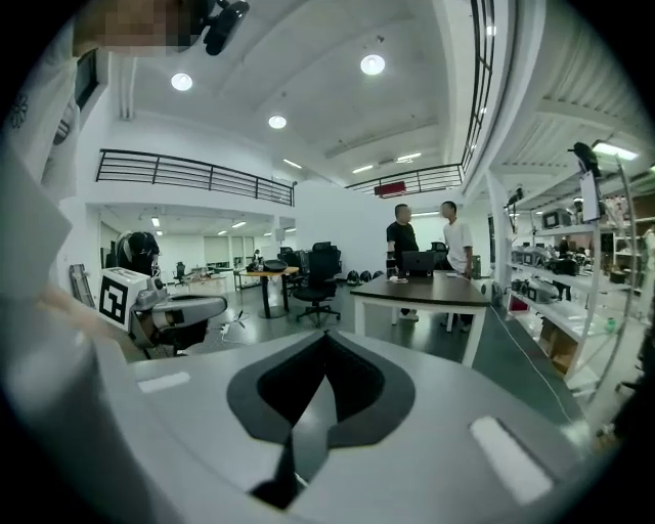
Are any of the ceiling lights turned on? Yes, several ceiling lights are on.
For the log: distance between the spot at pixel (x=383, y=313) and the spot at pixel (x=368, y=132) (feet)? 21.8 ft
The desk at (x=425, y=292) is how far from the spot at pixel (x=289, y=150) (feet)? 23.5 ft
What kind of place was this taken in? A large indoor workshop or office
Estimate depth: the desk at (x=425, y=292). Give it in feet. 2.7 ft
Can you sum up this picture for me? It is a wide, round-edged view over a gripper into a bright indoor workspace, where two people stand by a dark-topped table with shelves to the right.
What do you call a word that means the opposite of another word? A word with the opposite meaning is called an antonym.
